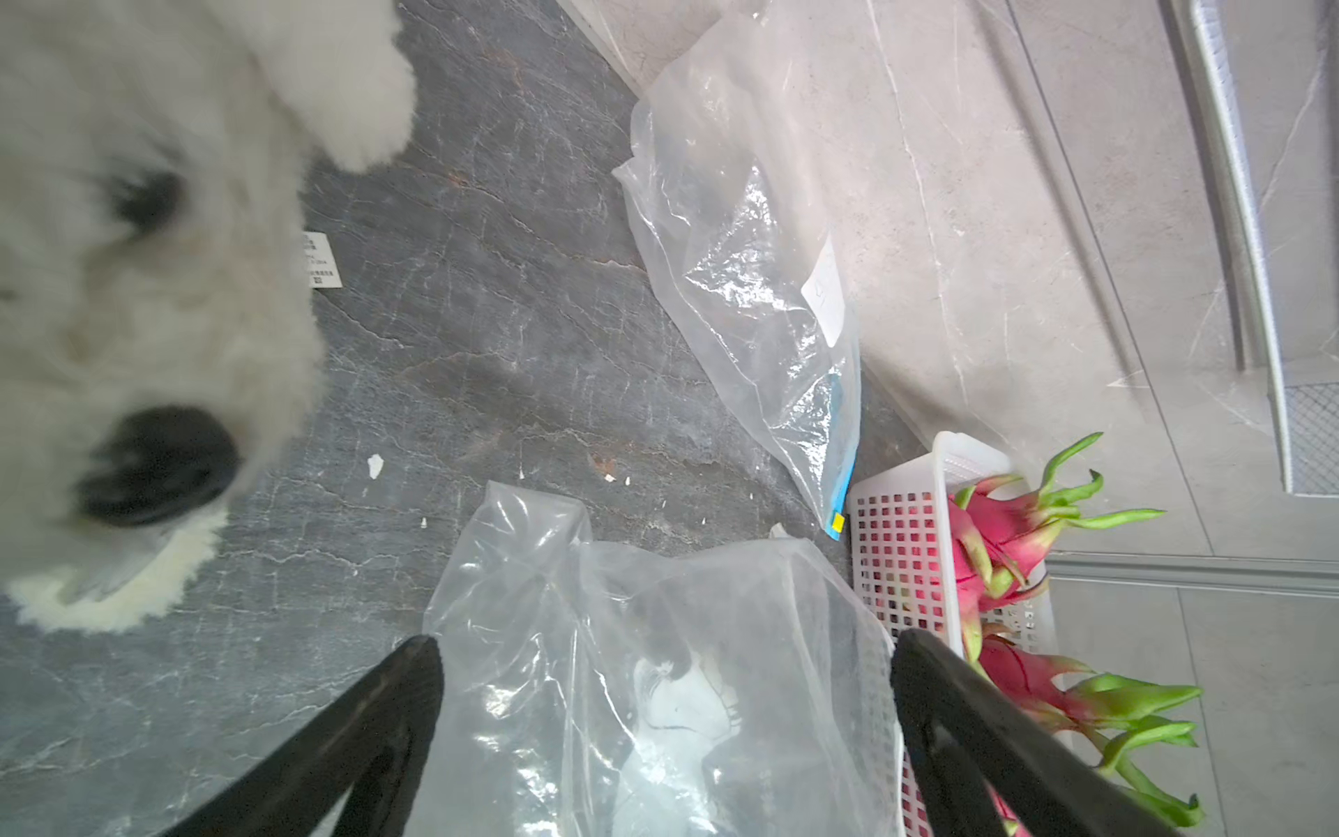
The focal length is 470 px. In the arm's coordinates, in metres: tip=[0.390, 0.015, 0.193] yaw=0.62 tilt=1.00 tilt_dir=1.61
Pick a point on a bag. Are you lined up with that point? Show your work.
Bag: at (671, 695)
Going straight down, the gripper lands at: (430, 607)
Error right in the picture ≈ 0.148 m
Error up in the picture ≈ -0.056 m
Picture right, in the arm's axes = (cos(yaw), sin(yaw)) = (cos(0.62), sin(0.62)) = (0.814, 0.581)
Picture up, in the arm's axes = (-sin(yaw), cos(yaw)) = (-0.581, 0.814)
Move = error right × picture right + error up × picture up = 0.148 × (0.814, 0.581) + (-0.056) × (-0.581, 0.814) = (0.153, 0.040) m
New position = tip + move = (0.390, 0.015) + (0.153, 0.040) = (0.543, 0.055) m
Length of the move = √(0.153² + 0.040²) = 0.158 m
Lined up (within 0.02 m)? 0.158 ≥ 0.02, so no
